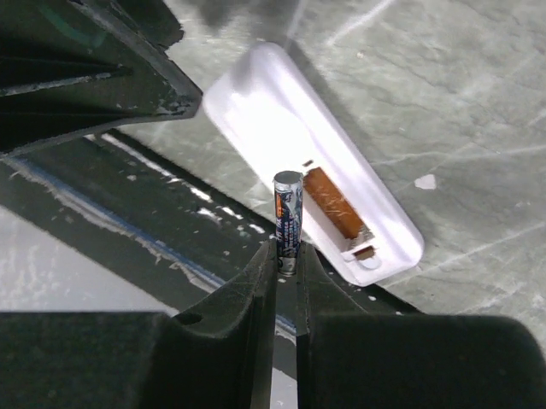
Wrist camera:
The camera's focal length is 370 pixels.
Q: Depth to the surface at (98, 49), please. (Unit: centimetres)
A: 11.3
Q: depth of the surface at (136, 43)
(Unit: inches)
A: 4.5
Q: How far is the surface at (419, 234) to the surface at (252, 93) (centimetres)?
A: 10.8
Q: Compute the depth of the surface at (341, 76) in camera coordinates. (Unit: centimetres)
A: 16.8
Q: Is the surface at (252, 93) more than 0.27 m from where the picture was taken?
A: No
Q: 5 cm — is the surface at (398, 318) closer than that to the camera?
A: Yes
